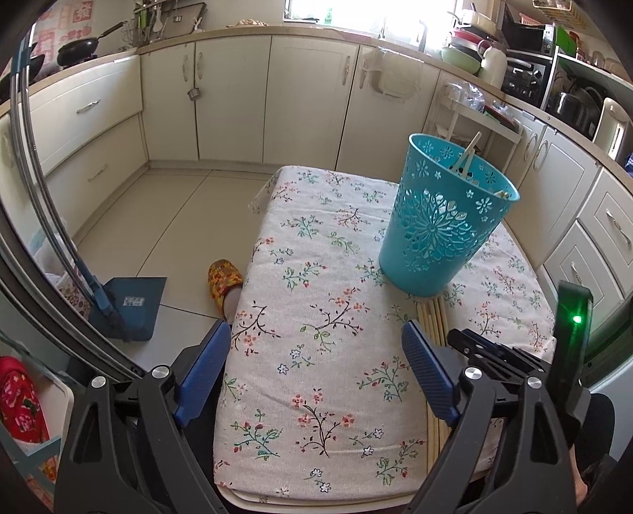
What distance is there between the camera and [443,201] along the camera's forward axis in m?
0.180

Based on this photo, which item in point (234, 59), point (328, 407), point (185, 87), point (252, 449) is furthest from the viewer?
point (185, 87)

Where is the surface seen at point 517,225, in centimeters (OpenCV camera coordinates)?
(83.0, -12.8, 73.6)

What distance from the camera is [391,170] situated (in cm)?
112.4

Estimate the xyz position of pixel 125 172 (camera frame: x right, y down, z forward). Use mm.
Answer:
(-1013, -451, 952)

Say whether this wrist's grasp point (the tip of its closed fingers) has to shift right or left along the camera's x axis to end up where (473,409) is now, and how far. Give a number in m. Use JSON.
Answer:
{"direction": "right", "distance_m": 0.048}

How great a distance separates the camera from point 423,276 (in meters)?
0.244

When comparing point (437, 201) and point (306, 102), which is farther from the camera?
point (306, 102)

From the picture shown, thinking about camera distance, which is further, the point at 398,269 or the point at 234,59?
the point at 234,59

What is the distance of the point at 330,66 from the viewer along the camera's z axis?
78.4cm

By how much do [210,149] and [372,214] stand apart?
1.088 metres

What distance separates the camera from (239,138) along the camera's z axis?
105.9cm

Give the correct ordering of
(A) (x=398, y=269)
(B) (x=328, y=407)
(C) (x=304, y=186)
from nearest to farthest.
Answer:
1. (B) (x=328, y=407)
2. (A) (x=398, y=269)
3. (C) (x=304, y=186)

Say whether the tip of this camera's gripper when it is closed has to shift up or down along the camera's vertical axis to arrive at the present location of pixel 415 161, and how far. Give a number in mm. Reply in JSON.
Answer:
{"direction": "up", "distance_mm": 119}

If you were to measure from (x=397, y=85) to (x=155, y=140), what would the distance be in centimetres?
124.8

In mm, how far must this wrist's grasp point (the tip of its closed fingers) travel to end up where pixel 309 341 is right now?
95

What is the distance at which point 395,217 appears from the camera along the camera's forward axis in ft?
0.806

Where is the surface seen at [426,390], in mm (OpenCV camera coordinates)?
(45, 54, 79)

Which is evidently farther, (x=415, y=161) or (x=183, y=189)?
(x=183, y=189)

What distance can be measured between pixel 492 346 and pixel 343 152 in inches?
42.46

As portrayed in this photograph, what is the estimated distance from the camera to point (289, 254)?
283 millimetres

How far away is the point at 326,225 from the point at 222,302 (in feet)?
1.382

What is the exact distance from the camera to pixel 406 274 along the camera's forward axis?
25.7 cm

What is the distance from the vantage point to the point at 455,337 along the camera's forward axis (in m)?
0.202

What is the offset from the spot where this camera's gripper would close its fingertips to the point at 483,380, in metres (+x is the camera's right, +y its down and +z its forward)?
(0.059, 0.009, -0.069)

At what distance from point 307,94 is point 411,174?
36.83 inches

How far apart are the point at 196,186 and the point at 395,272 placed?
112.6 cm
